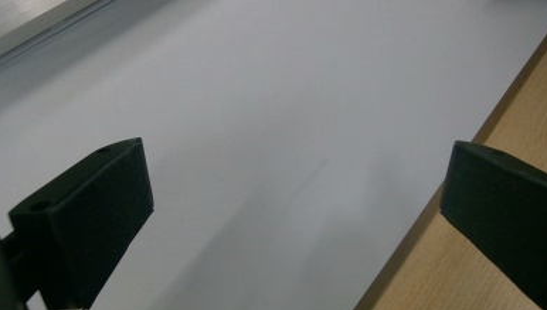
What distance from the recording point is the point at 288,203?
13.2 centimetres

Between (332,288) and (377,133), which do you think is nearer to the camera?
(332,288)

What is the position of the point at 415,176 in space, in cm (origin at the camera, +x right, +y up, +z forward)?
(6.3, -0.9, 13.5)

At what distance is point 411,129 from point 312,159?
0.168 ft

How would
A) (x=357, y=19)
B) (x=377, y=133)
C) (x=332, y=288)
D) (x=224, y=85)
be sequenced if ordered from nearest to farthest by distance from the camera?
(x=332, y=288), (x=377, y=133), (x=224, y=85), (x=357, y=19)

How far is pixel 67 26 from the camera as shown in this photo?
0.708 feet

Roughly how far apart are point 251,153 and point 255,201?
0.025m

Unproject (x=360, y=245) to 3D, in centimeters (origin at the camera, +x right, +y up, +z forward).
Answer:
(3.4, -3.6, 12.0)

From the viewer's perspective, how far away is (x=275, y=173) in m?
0.141

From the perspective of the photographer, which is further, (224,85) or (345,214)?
(224,85)

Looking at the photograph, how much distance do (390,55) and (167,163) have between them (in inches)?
5.37

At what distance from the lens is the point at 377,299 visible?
119mm

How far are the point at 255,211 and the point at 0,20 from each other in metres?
0.217

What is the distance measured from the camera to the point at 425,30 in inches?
7.39

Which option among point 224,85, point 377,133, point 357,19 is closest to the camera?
point 377,133

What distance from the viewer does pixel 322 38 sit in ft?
0.624

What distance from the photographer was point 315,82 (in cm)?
17.0

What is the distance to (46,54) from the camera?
204mm

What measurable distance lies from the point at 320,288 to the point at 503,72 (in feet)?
0.493

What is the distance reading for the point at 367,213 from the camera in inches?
5.01

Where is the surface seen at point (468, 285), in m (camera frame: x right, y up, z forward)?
(0.080, -0.053, 0.124)

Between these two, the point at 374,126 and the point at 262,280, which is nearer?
the point at 262,280

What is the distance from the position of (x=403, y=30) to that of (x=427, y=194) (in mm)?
111
